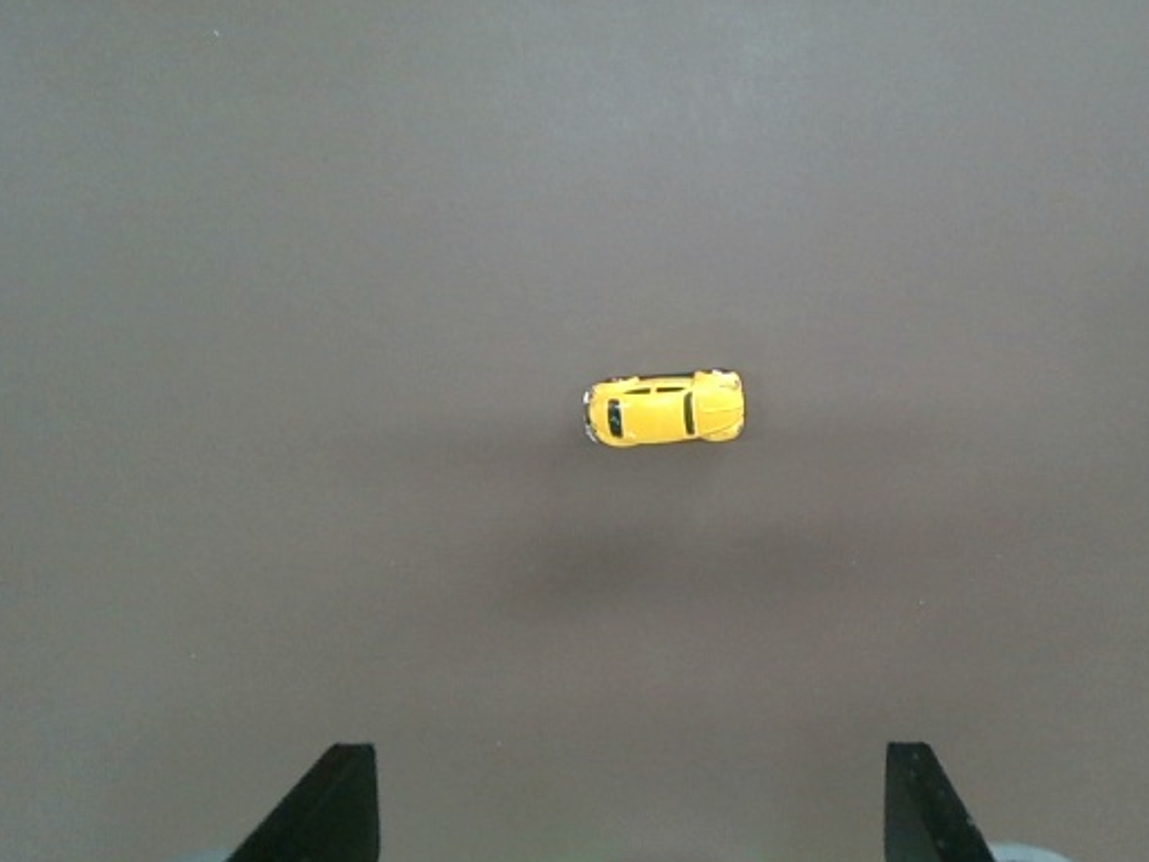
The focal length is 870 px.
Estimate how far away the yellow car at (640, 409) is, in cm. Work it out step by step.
True size ≈ 10.6 cm
Opposite edges: (586, 413), (742, 403)
Size in the image = √((742 - 586)² + (413 - 403)²) = 156 px
Distance from the camera = focal length · true size / size in the image = 870 · 10.6 / 156 = 59.1 cm
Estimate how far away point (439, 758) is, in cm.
67.5
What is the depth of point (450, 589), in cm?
64.1
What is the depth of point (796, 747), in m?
0.672
